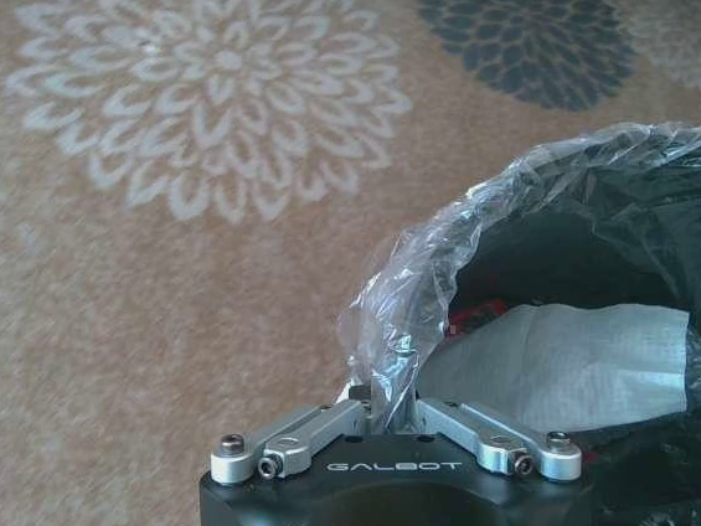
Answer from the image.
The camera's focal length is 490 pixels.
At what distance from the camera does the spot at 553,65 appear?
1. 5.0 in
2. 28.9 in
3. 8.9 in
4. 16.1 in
2
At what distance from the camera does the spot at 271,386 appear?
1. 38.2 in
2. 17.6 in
2
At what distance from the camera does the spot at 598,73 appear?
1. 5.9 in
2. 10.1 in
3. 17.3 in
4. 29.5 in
4
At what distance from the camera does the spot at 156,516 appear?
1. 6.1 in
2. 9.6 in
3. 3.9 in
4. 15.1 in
4
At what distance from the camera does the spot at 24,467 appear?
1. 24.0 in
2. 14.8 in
2
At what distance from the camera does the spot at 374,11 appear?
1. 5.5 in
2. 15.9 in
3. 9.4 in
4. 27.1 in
4
